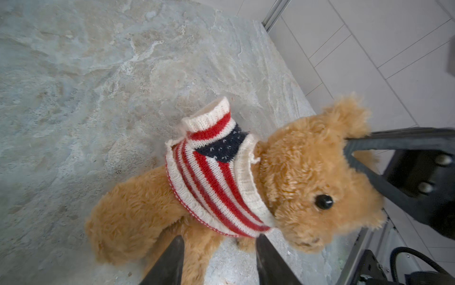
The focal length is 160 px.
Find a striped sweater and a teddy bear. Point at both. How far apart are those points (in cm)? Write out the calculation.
Striped sweater: pixel (211, 157), depth ≈ 13.0 cm
Teddy bear: pixel (234, 185), depth ≈ 12.9 cm
Difference across the image ≈ 2.9 cm
Depth difference = 13.0 − 12.9 = 0.1 cm
Straight-line distance = √(difference across the image² + depth difference²) = √(2.9² + 0.1²) = 2.9 cm
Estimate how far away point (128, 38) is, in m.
0.29
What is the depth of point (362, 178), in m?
0.13
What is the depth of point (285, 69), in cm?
56.1
